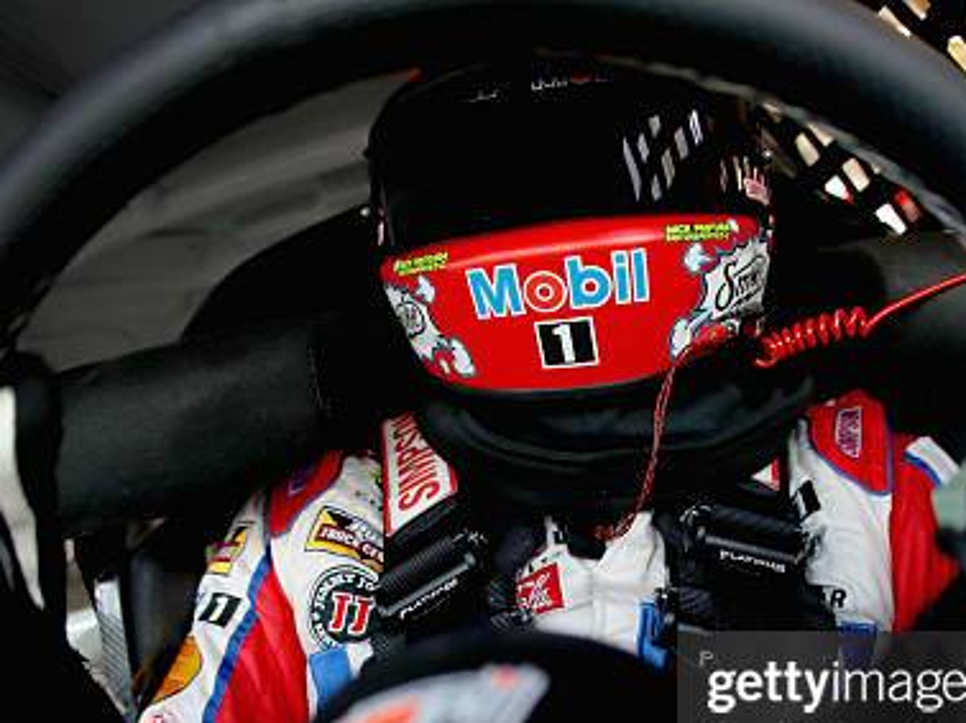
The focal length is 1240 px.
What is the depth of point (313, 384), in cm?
85.7
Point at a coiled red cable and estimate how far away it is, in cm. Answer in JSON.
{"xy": [775, 356], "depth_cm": 79.0}
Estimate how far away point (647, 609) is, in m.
0.87
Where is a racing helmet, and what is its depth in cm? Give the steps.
Position in the image: (568, 226)
Endpoints: (379, 215), (767, 236)
Size in the image = √((767 − 379)² + (236 − 215)²) = 389 px
True size ≈ 24.3 cm
Depth = focal length × true size / size in the image = 1240 × 24.3 / 389 = 77.5 cm
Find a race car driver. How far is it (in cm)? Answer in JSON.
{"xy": [545, 433], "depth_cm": 81.7}
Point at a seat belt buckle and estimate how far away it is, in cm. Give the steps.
Position in the image: (744, 542)
Endpoints: (683, 525), (806, 560)
Size in the image = √((806 − 683)² + (560 − 525)²) = 128 px
True size ≈ 8.6 cm
Depth = focal length × true size / size in the image = 1240 × 8.6 / 128 = 83.3 cm
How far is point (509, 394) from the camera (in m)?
0.81
